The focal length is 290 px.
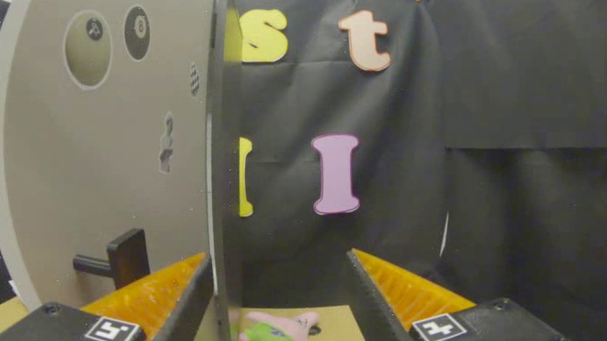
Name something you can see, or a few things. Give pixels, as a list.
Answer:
- grey shoe cabinet door [108,156]

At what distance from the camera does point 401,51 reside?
3.134 ft

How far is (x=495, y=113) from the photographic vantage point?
2.432ft

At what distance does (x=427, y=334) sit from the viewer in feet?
0.237

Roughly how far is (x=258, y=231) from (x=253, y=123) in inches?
16.71

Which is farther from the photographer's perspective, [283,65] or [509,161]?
[283,65]

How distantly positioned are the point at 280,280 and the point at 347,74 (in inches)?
34.77

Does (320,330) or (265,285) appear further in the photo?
(265,285)

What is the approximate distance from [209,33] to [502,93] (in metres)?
0.801

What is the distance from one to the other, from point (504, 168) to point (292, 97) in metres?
0.743

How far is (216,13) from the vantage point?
400mm

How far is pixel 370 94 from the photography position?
968 millimetres

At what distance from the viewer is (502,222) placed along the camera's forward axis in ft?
2.510

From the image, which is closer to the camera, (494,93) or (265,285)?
(494,93)

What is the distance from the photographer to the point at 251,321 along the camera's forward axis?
735mm

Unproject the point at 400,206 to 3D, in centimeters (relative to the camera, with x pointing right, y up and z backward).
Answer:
(35.0, -15.3, -101.8)

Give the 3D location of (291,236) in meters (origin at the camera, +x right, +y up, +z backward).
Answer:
(-0.038, -0.265, -1.006)

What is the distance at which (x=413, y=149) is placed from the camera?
995 mm
